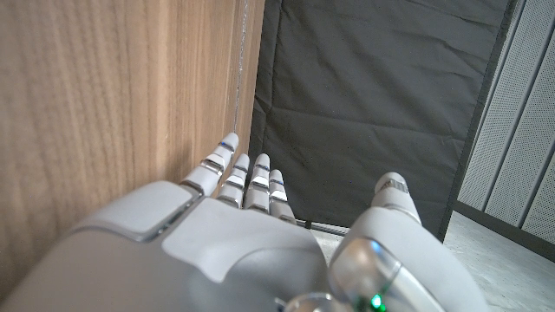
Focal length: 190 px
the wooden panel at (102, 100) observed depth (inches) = 4
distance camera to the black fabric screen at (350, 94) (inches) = 26
